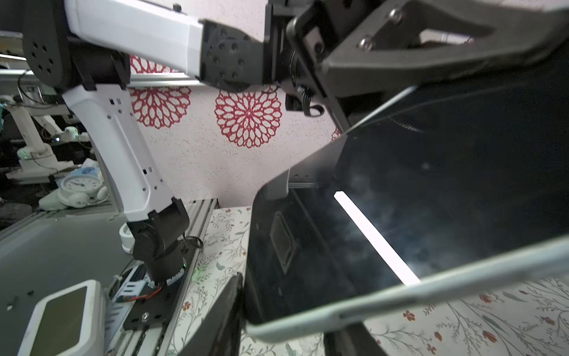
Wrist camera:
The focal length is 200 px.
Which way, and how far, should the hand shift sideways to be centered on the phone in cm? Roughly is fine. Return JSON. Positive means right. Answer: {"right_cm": 4}
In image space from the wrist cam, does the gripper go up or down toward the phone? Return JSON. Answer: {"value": "up"}
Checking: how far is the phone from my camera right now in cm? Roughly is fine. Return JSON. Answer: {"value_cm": 6}
